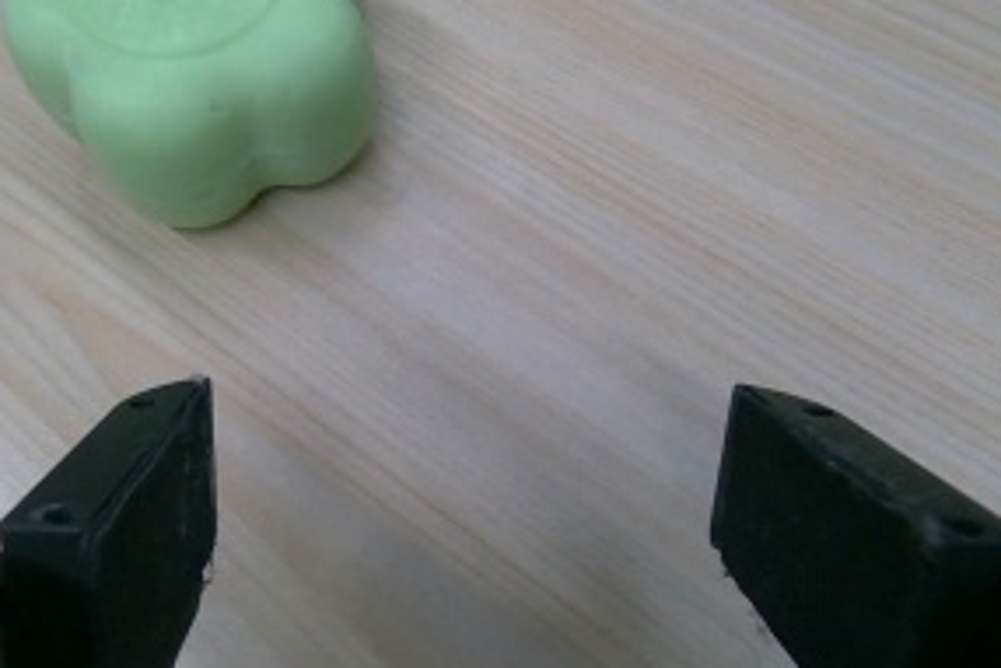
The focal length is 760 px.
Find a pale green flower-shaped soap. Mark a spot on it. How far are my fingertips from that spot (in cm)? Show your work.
Where the fingertips would meet: pixel (450, 414), depth ≈ 11.2 cm
Pale green flower-shaped soap: pixel (194, 50), depth ≈ 11.9 cm
Ahead = object depth - fingertip depth = 11.9 - 11.2 = 0.7 cm
Right of the fingertips ≈ -4.0 cm
Down from the fingertips ≈ -5.7 cm
Distance = sqrt(ahead^2 + right^2 + down^2) = sqrt(0.7^2 + (-4.0)^2 + (-5.7)^2) = 7.0 cm
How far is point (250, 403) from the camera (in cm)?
13.7
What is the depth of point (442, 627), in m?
0.123
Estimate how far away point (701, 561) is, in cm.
12.5
